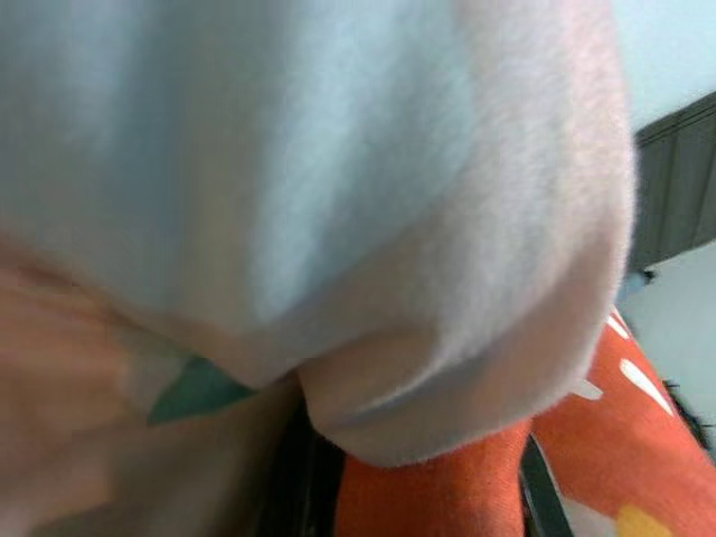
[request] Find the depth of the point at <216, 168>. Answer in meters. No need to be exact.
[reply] 0.06 m
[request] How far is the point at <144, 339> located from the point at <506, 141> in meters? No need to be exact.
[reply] 0.06 m
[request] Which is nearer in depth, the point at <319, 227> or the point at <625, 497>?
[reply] The point at <319, 227>
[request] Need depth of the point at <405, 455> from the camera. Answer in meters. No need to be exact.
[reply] 0.06 m
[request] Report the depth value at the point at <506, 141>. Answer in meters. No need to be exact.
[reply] 0.06 m
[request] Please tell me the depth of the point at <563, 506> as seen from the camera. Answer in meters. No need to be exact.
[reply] 0.06 m
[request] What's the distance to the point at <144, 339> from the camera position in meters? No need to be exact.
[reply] 0.07 m
